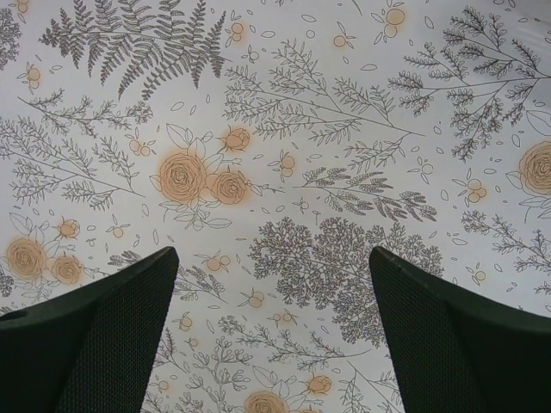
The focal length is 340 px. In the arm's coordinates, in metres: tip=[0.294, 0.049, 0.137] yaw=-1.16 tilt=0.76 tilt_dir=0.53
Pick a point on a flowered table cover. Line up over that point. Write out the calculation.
Flowered table cover: pixel (270, 138)
Spot straight below the gripper: (293, 215)
Error right in the picture ≈ -0.018 m
Error up in the picture ≈ 0.062 m
Picture right, in the arm's axes = (cos(yaw), sin(yaw)) = (cos(-1.16), sin(-1.16)) = (0.399, -0.917)
Picture up, in the arm's axes = (-sin(yaw), cos(yaw)) = (0.917, 0.399)
Move = error right · picture right + error up · picture up = -0.018 · (0.399, -0.917) + 0.062 · (0.917, 0.399) = (0.050, 0.041) m
Goal = tip + move = (0.294, 0.049) + (0.050, 0.041) = (0.344, 0.090) m
Length of the move = √(0.050² + 0.041²) = 0.065 m
Lined up before the move (within 0.02 m)? 0.065 ≥ 0.02, so no
